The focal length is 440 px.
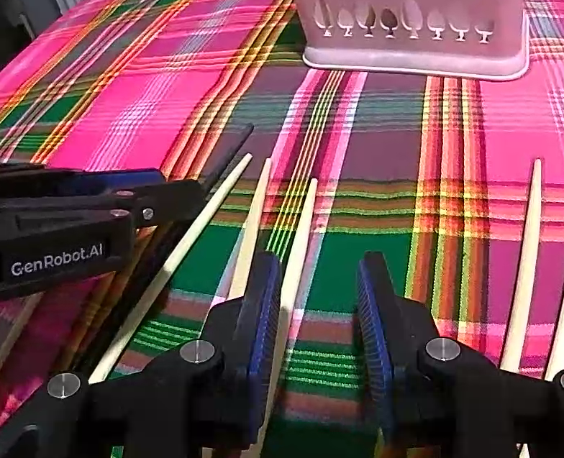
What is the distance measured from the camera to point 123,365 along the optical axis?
171 mm

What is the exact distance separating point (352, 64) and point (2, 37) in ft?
10.266

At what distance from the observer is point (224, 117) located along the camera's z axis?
10.09 inches

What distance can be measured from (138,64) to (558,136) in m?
0.319

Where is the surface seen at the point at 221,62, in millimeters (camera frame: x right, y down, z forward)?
(-46, -121, 308)

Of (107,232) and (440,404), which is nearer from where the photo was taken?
(440,404)

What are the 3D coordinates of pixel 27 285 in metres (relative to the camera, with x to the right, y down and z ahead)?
(-0.072, 0.019, 0.111)

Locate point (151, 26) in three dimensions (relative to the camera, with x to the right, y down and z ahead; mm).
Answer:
(-135, -197, 396)

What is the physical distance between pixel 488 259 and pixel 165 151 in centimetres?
18.6

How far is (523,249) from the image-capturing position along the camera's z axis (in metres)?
0.152

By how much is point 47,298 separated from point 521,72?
0.287 m

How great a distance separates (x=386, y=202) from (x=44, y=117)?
0.301 metres

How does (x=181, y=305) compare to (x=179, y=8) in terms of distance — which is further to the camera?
(x=179, y=8)

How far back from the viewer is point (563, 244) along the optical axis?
0.148 m

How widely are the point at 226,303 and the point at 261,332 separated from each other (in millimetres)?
14

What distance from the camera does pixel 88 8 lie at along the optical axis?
0.521m

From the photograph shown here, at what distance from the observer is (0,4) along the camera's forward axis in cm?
198.4

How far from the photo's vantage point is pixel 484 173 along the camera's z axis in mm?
181

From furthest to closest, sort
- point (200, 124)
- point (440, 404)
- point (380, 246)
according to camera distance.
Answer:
point (200, 124)
point (380, 246)
point (440, 404)

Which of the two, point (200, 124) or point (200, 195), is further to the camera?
point (200, 124)

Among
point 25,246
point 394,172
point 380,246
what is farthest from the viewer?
point 394,172

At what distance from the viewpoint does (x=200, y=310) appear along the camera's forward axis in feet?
0.587

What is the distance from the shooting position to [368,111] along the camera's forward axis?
0.227m
